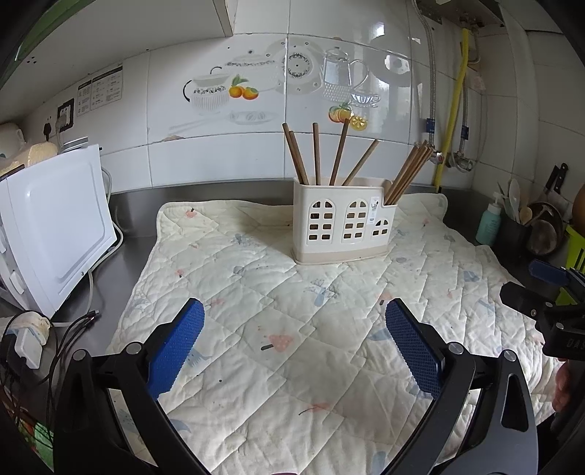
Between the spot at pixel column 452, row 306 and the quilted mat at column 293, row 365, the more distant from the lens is the spot at pixel column 452, row 306.
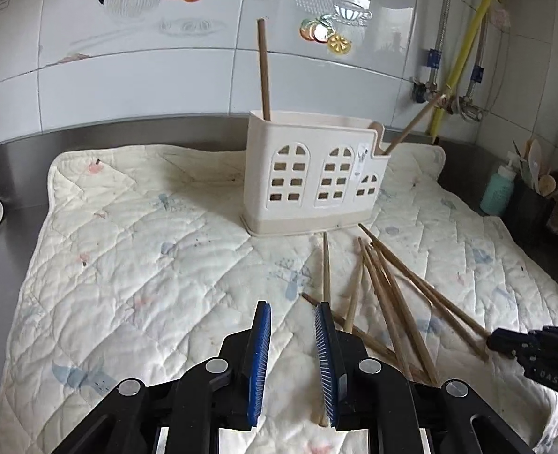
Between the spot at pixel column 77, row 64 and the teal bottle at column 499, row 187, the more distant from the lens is the teal bottle at column 499, row 187.
